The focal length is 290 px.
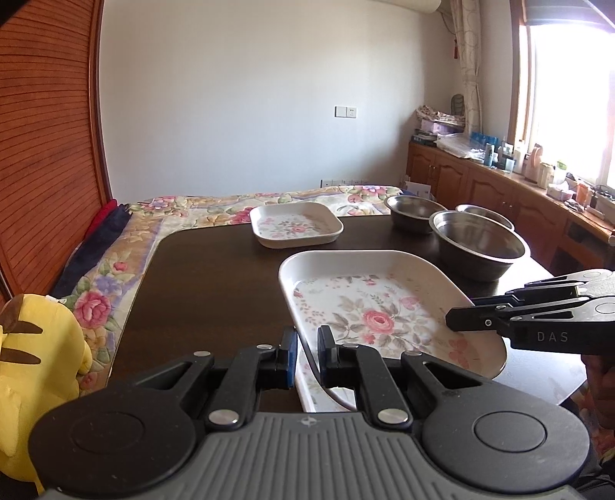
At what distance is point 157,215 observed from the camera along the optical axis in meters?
1.120

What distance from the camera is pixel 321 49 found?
5.362 ft

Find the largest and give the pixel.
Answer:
(479, 246)

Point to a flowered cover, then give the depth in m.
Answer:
(185,215), 1.168 m

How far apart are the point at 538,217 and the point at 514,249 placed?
1.092 metres

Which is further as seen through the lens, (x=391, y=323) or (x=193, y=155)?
(x=193, y=155)

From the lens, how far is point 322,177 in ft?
7.174

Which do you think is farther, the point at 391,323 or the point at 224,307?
the point at 224,307

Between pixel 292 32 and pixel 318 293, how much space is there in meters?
2.148

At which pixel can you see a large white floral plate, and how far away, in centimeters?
(381, 308), 20.5 centimeters

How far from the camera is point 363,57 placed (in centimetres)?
171.7

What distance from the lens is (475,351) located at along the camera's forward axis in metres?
0.176

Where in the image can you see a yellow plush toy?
(35, 369)

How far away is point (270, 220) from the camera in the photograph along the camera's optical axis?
1.709ft

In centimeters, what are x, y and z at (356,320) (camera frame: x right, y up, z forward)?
(3.0, -3.5, 19.1)

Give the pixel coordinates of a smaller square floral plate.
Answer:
(294, 227)

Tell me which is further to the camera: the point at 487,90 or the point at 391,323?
the point at 487,90

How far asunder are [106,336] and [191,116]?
5.683 feet

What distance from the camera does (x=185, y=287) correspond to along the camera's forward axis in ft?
1.147

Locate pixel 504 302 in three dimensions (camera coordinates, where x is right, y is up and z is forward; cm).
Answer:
(14.7, -2.5, 18.2)

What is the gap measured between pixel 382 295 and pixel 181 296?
250 millimetres

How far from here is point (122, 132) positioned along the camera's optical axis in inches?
63.00

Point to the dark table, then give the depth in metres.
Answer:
(208, 277), 0.370 metres
